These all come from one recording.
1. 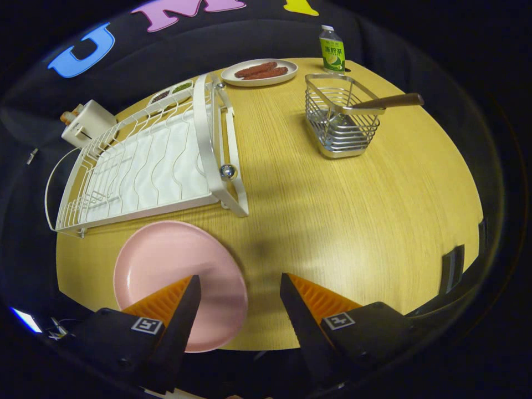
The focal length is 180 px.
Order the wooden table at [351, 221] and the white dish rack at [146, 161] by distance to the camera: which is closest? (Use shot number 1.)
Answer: wooden table
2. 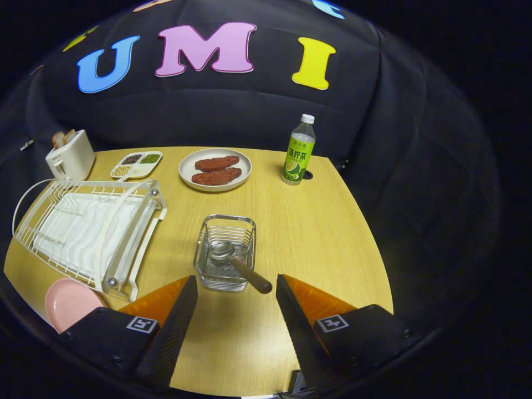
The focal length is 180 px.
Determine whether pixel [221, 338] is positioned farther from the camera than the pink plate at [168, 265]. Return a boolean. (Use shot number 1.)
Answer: False
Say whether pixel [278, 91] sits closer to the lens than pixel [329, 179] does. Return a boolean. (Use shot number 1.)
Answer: False
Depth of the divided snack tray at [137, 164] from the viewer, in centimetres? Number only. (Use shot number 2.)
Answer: 43.7
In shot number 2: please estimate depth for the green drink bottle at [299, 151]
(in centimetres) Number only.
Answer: 41.2
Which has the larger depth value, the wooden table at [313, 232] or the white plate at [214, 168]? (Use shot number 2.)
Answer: white plate
